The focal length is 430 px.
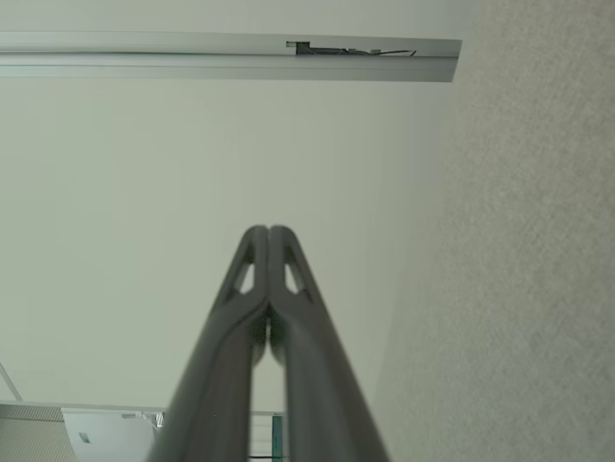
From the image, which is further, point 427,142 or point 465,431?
point 427,142

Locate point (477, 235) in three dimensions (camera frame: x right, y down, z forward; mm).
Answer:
(114, 2, 299)

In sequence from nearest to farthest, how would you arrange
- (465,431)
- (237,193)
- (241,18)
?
(465,431) < (241,18) < (237,193)

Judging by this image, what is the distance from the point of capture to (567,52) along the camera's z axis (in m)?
0.208

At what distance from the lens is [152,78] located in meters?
0.637

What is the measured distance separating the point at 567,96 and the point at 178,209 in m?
0.696

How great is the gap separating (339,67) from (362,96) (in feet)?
0.195

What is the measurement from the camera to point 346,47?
0.627 meters

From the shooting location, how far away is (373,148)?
2.409ft

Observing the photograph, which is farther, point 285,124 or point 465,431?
point 285,124

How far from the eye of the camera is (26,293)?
91.8cm

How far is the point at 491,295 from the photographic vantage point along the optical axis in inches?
10.91

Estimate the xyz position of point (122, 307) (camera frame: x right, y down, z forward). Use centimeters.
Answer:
(-43.1, 17.7, 95.9)

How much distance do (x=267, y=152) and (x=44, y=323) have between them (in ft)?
2.367

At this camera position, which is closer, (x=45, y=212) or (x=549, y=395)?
(x=549, y=395)

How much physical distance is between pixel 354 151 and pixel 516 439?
0.551 meters

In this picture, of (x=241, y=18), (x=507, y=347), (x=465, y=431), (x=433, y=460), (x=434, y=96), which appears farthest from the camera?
(x=434, y=96)

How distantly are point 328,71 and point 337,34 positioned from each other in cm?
5.5

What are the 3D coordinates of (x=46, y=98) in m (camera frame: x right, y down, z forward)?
(-0.426, -0.215, 0.646)

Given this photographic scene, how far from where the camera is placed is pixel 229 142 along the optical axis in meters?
0.713

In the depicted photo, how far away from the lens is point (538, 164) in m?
0.229

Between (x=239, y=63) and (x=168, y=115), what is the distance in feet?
0.482

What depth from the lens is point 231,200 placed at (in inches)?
31.13
